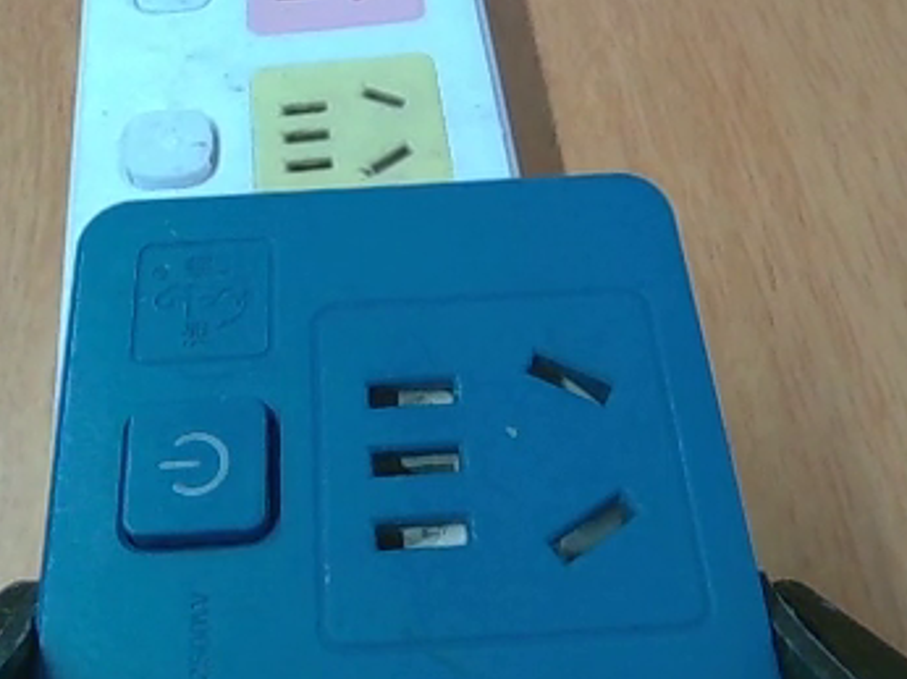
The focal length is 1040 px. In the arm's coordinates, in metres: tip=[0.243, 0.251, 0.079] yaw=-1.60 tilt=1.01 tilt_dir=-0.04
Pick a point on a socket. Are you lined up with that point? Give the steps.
Socket: at (339, 124)
Spot straight below the gripper: (405, 641)
Gap right in the image ~ -0.011 m
Gap up in the image ~ 0.098 m
Image right, in the arm's axes = (cos(yaw), sin(yaw)) = (cos(-1.60), sin(-1.60)) = (-0.029, -1.000)
Image up, in the arm's axes = (-sin(yaw), cos(yaw)) = (1.000, -0.029)
Move = gap right * image right + gap up * image up = -0.011 * (-0.029, -1.000) + 0.098 * (1.000, -0.029) = (0.098, 0.008) m
New position = tip + move = (0.243, 0.251) + (0.098, 0.008) = (0.341, 0.259) m
Length of the move = sqrt(0.098**2 + 0.008**2) = 0.098 m
Lined up (within 0.02 m)? 0.098 >= 0.02, so no
